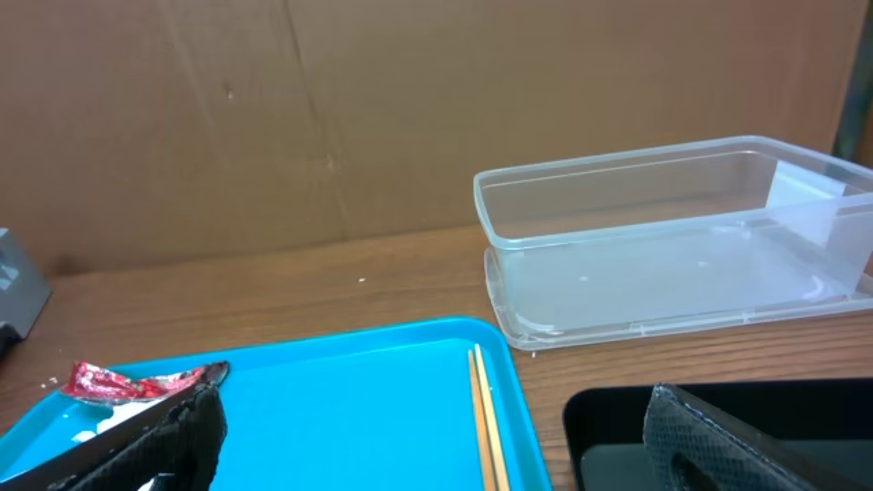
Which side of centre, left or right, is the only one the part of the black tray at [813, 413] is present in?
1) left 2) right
2

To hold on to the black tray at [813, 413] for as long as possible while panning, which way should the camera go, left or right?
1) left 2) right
2

